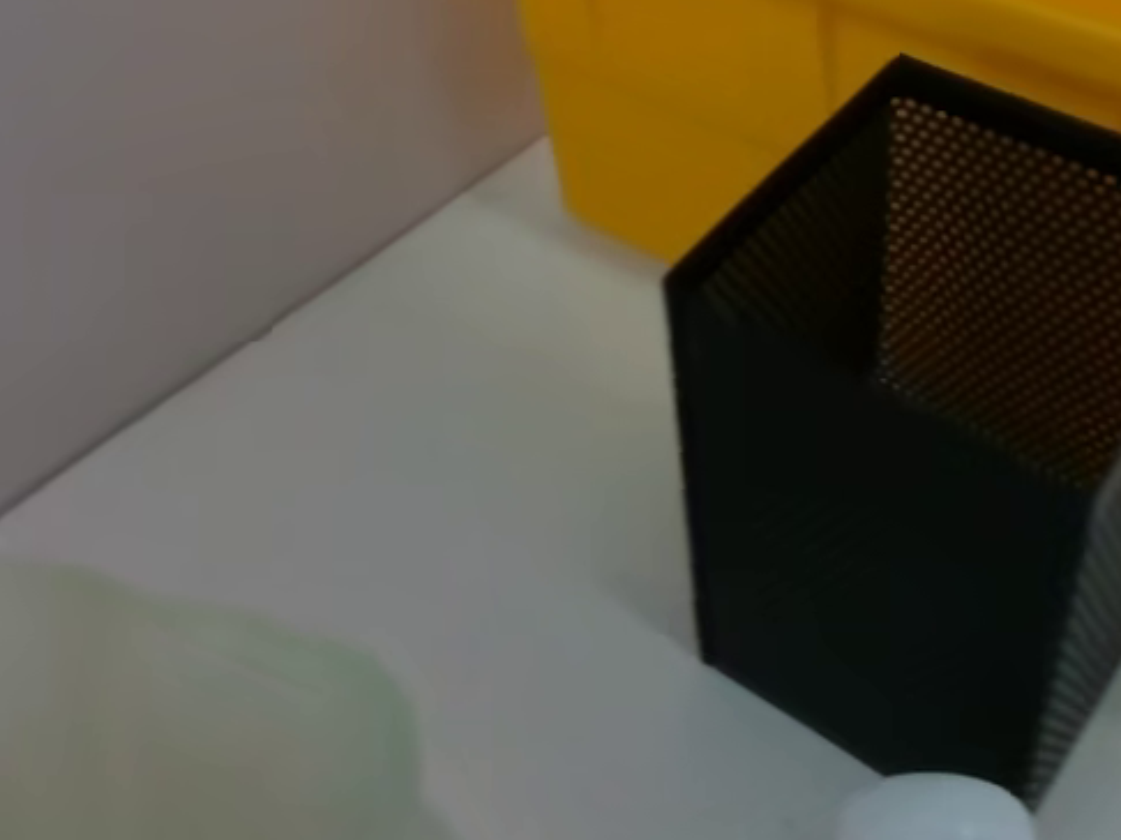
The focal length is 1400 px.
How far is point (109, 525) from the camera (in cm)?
33.7
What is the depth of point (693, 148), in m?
0.343
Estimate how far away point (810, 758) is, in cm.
28.7
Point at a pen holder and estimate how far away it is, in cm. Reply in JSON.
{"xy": [969, 446], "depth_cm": 20.1}
